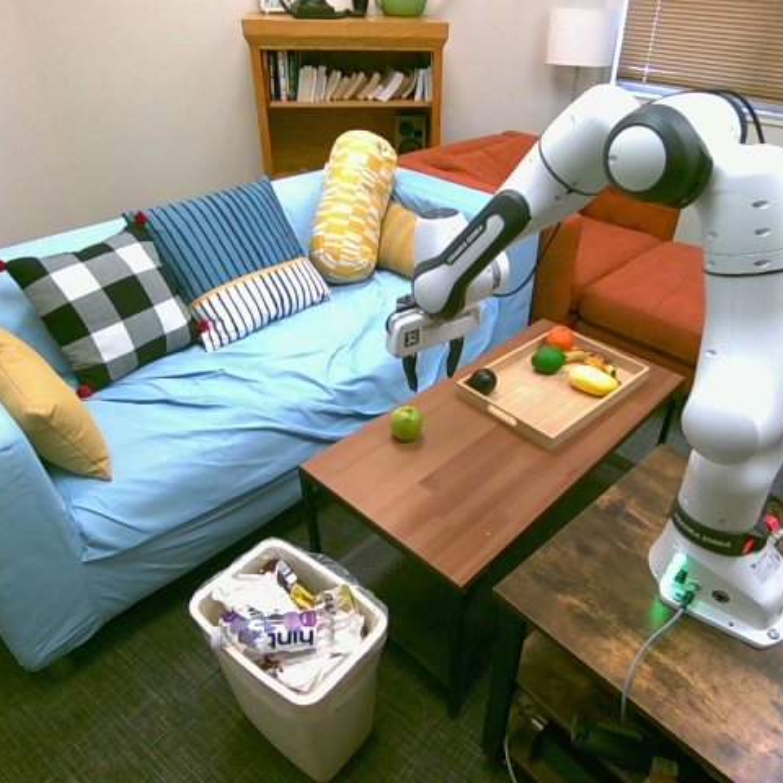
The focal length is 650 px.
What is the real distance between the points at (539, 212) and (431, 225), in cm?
23.7
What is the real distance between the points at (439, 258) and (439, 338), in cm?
26.2
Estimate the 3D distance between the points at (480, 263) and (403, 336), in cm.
26.8
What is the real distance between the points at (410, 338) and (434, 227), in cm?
20.8
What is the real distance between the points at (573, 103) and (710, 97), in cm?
15.8
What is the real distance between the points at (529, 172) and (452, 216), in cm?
22.2
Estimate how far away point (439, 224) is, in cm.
106.3
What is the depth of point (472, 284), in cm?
101.5
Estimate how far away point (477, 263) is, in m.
0.939
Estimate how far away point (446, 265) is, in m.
0.970
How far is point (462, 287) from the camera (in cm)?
97.8
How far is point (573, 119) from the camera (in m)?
0.802
